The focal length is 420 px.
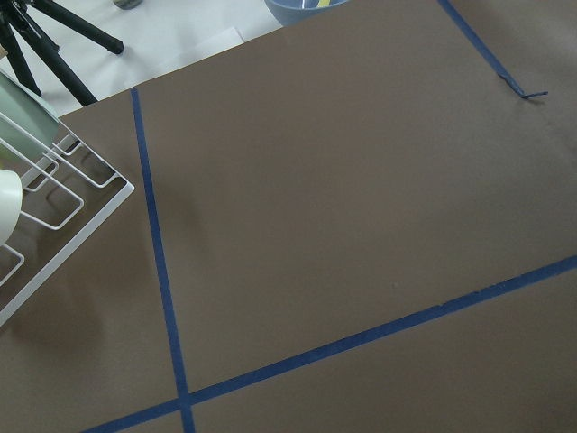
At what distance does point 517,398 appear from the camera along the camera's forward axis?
12.19 inches

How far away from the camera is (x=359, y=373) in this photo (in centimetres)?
34.1

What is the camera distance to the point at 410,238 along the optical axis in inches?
14.96

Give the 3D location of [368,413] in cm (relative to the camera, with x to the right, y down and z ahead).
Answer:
(6.2, 15.2, 32.7)

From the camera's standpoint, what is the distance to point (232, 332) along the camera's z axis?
378 millimetres

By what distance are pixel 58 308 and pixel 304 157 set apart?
0.971 ft

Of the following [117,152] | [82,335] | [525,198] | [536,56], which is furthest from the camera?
[117,152]

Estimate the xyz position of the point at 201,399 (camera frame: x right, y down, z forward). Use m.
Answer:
(-0.075, 0.154, 0.358)

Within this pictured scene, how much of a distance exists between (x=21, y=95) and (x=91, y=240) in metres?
0.157

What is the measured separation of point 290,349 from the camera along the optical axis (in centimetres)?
36.0

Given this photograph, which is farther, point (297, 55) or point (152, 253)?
point (297, 55)

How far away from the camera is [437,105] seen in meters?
0.436

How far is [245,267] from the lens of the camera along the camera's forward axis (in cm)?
40.2

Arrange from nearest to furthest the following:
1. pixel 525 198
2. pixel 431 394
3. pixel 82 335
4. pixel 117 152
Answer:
pixel 431 394, pixel 525 198, pixel 82 335, pixel 117 152

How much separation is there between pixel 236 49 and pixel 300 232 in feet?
0.905

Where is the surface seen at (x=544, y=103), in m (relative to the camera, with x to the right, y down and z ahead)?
(0.251, -0.114, 0.411)

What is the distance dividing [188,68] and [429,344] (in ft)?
1.414

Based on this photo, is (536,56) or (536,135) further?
(536,56)

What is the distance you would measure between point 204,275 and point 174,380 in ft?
0.318

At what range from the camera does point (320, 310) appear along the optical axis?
36.9cm

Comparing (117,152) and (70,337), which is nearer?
(70,337)

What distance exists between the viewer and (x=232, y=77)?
51.7cm
